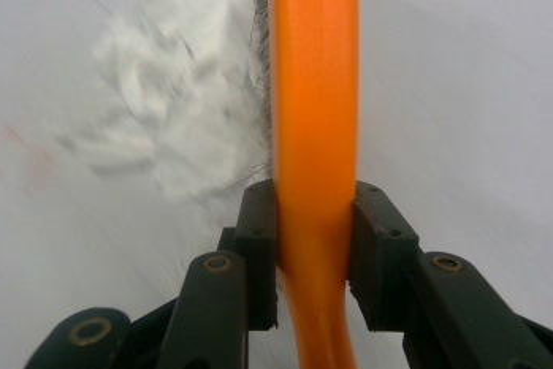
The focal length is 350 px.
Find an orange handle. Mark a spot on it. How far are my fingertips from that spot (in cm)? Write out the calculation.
Where the fingertips would meet: pixel (307, 209), depth ≈ 11.2 cm
Orange handle: pixel (314, 24), depth ≈ 8.5 cm
Forward = object depth − fingertip depth = 8.5 − 11.2 = -2.7 cm
Right of the fingertips ≈ 0.0 cm
Down from the fingertips ≈ -4.7 cm
Total distance = √(forward² + right² + down²) = √((-2.7)² + 0.0² + (-4.7)²) = 5.4 cm
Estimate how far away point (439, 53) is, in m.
0.170
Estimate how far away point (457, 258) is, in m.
0.073
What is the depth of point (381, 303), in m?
0.077
